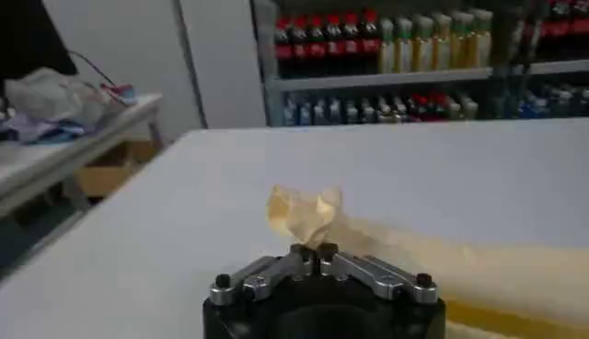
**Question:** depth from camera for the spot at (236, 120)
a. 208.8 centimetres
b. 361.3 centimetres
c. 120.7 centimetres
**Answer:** a. 208.8 centimetres

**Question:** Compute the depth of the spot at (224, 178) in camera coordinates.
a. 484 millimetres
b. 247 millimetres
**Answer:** a. 484 millimetres

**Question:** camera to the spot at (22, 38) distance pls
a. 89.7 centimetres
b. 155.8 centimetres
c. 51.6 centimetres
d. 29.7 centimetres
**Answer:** a. 89.7 centimetres

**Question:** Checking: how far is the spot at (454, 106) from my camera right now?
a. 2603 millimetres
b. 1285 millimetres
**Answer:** b. 1285 millimetres

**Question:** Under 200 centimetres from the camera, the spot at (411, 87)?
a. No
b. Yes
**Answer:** b. Yes

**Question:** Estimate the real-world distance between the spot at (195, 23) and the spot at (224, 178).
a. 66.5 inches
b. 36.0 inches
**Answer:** a. 66.5 inches

